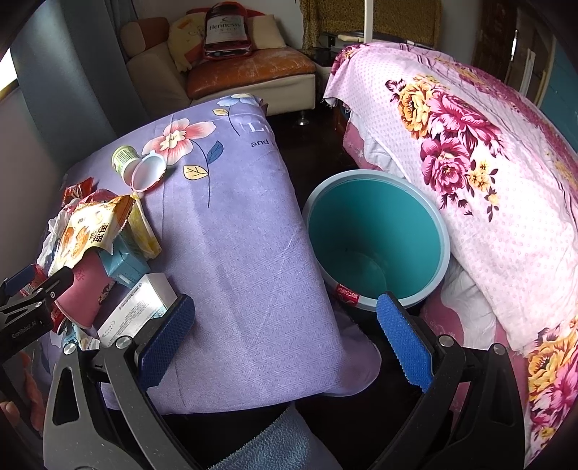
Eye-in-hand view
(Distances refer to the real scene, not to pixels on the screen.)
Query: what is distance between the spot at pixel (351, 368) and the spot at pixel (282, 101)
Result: 1.141 m.
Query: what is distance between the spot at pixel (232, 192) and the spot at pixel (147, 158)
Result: 0.171 m.
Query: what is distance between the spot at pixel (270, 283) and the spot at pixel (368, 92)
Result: 0.529 m.
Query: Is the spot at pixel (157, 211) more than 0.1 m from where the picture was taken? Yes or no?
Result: Yes.
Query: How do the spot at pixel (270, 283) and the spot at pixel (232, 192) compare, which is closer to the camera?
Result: The spot at pixel (270, 283).
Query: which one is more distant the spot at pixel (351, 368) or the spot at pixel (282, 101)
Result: The spot at pixel (282, 101).
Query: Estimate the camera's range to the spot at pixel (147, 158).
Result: 0.299 m.
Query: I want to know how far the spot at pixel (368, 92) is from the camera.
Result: 0.459 m.
